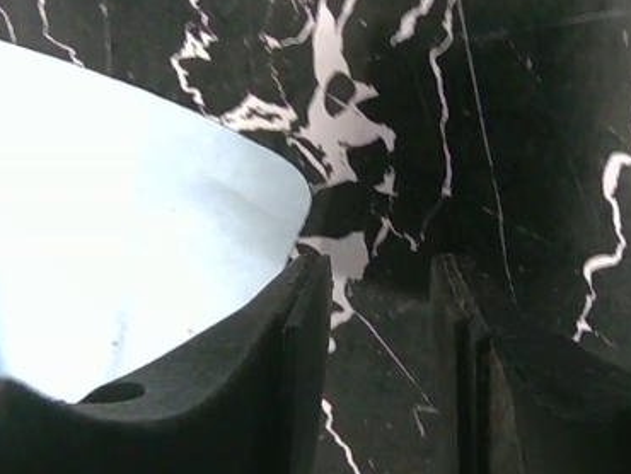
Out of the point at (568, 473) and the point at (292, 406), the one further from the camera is the point at (292, 406).
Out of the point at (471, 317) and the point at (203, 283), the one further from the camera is the point at (203, 283).
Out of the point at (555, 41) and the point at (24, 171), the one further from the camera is the point at (24, 171).
